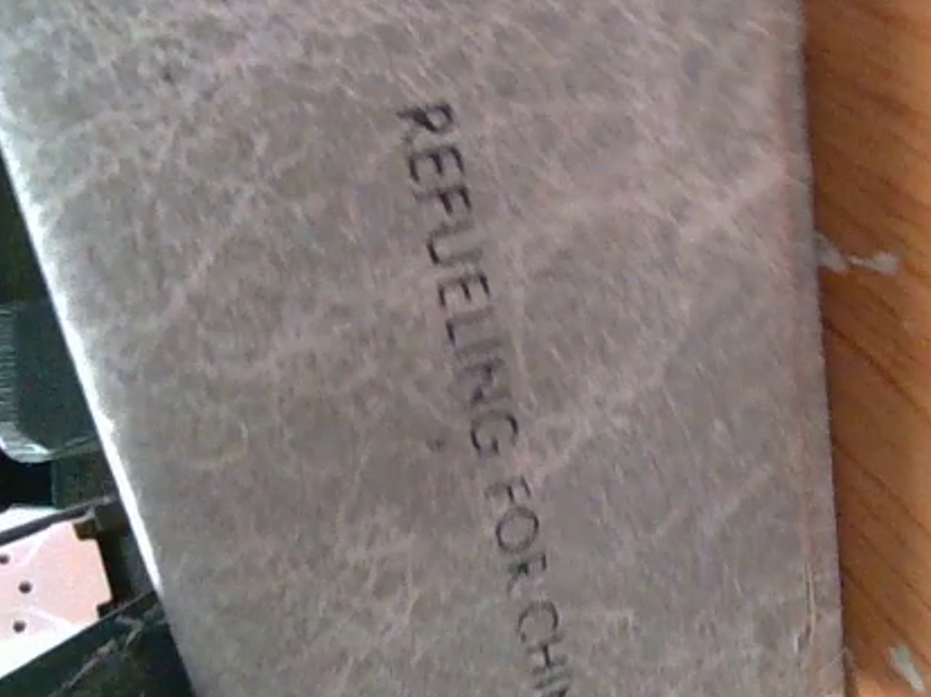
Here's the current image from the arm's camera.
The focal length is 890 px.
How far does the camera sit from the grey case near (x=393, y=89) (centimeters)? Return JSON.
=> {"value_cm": 7.3}
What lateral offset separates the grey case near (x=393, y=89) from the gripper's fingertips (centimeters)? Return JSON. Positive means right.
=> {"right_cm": -1.6}
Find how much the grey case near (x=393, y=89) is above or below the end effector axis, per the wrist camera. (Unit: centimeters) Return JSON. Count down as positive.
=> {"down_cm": -5.6}
